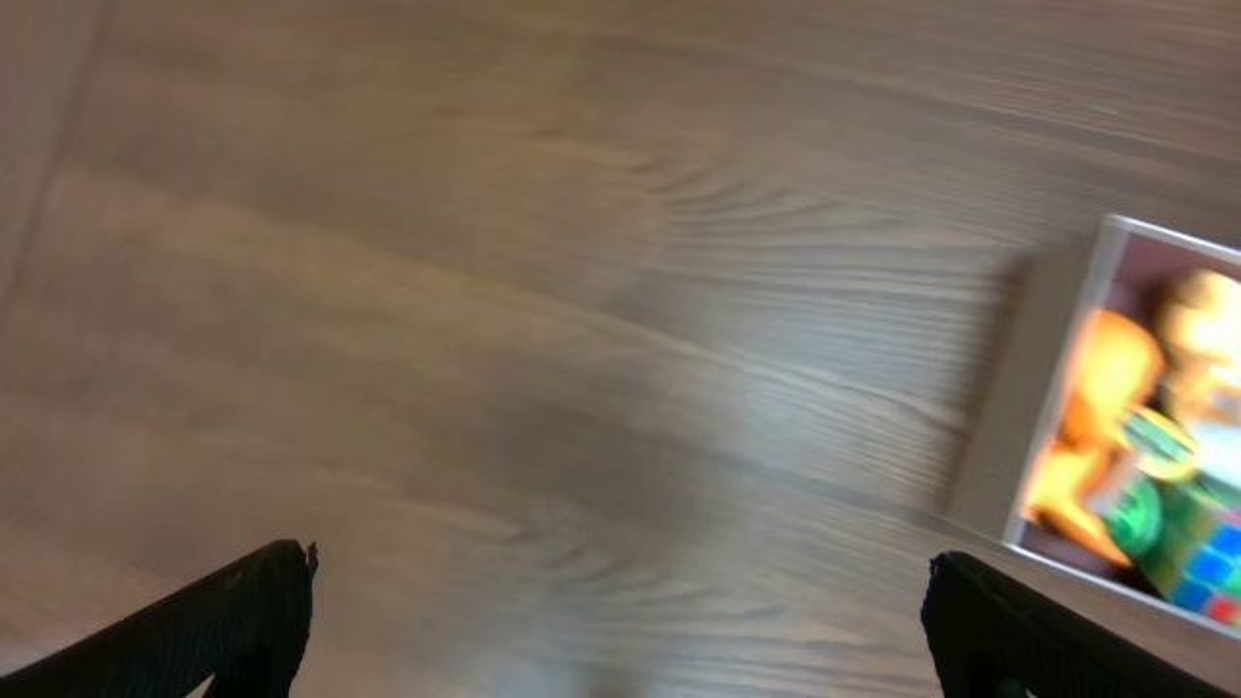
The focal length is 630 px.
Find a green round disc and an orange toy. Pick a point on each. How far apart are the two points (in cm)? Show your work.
Green round disc: at (1135, 516), depth: about 36.0 cm
Orange toy: at (1117, 359), depth: about 36.0 cm
Offset in the image plane: about 9.2 cm
Depth offset = 36.0 - 36.0 = 0.0 cm
Total distance = sqrt(offset in the image plane^2 + depth offset^2) = sqrt(9.2^2 + 0.0^2) = 9.2 cm
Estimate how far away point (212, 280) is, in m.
0.49
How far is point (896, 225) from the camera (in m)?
0.44
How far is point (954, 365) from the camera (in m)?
0.43
